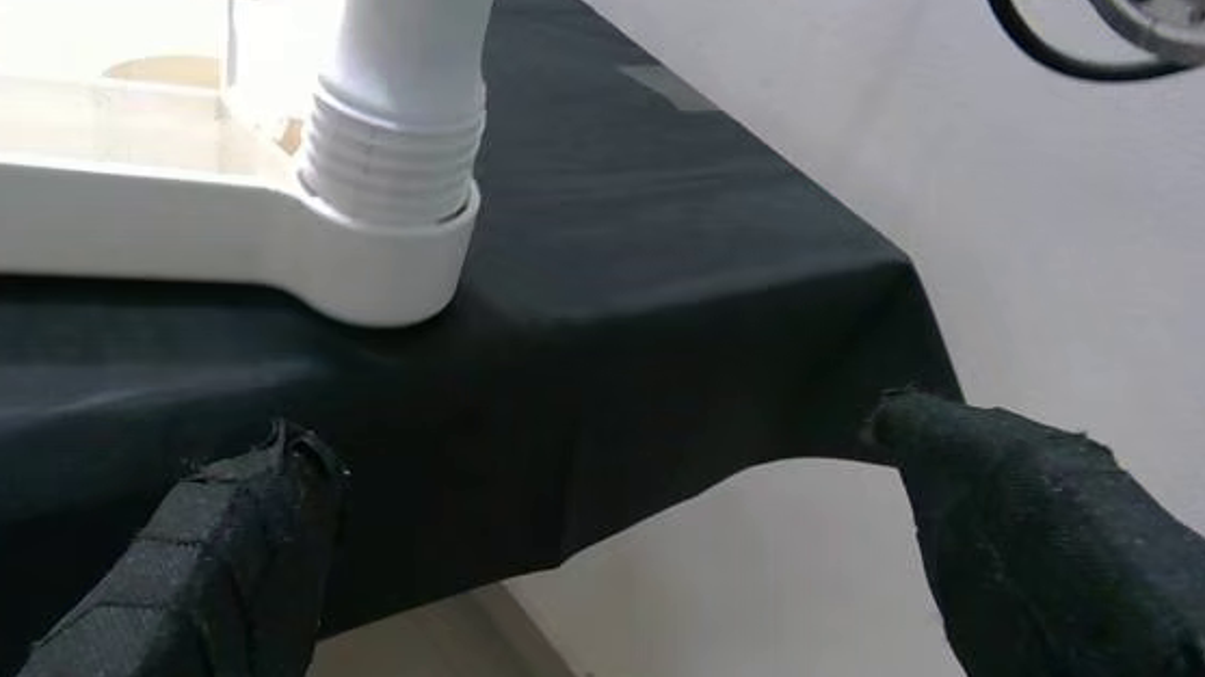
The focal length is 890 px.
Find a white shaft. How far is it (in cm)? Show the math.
Pixel: (394, 126)
Edges: (344, 11), (483, 34)
Size in pixels = sqrt((483 - 344)**2 + (34 - 11)**2) = 141 px
True size ~ 3.7 cm
Distance = focal length * true size / size in pixels = 890 * 3.7 / 141 = 23.4 cm
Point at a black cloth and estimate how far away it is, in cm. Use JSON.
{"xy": [673, 319], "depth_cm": 34.4}
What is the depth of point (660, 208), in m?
0.413
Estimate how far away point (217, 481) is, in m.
0.083
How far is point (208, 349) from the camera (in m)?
0.250
